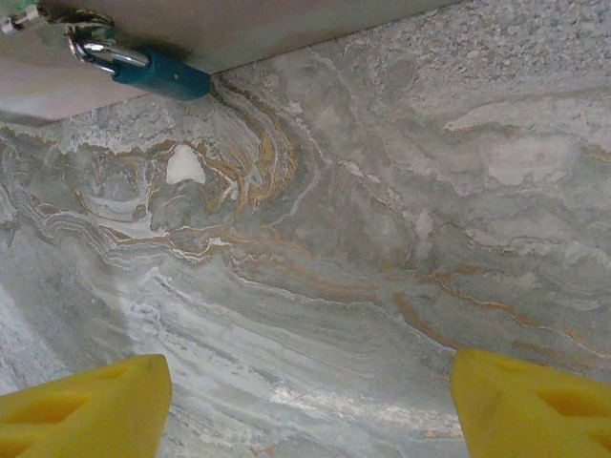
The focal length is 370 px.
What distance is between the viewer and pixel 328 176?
14.0 centimetres

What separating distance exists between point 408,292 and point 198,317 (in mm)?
93

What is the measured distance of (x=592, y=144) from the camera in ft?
0.356

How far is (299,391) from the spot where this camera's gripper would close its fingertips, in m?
0.062

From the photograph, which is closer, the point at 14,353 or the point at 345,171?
the point at 345,171

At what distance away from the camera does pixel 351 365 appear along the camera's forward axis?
13.9cm

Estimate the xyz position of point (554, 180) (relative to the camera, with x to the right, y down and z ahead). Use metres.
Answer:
(0.075, -0.015, 0.112)

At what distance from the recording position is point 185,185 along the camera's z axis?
16.5cm

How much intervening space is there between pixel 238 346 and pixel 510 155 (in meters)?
0.126

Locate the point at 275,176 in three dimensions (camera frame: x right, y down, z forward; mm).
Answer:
(-13, -20, 148)

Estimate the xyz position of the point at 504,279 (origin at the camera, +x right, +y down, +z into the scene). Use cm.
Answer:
(6.3, 1.6, 11.9)

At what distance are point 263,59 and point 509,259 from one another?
0.381ft

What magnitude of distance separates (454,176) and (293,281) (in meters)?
0.071

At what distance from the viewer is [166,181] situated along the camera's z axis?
0.169 meters

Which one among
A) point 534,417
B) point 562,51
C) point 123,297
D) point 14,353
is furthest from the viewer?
point 14,353

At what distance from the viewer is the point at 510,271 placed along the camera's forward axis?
0.387ft

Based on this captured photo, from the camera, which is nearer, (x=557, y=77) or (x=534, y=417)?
(x=534, y=417)

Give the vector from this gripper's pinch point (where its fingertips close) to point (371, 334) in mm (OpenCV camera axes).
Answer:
(23, 3, 42)

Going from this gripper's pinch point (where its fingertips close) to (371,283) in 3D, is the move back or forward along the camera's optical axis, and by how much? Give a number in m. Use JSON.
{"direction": "forward", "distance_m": 0.042}

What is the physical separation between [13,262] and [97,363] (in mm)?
83

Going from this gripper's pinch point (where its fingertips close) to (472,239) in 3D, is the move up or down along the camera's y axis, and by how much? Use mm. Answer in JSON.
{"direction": "up", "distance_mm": 32}

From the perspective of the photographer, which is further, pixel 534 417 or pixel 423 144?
pixel 423 144

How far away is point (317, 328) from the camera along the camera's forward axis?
14.4 centimetres

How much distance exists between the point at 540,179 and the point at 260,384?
0.128m

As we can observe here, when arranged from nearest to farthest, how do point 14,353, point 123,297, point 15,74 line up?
1. point 15,74
2. point 123,297
3. point 14,353

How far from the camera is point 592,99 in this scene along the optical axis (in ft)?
0.354

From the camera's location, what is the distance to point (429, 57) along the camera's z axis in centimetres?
12.4
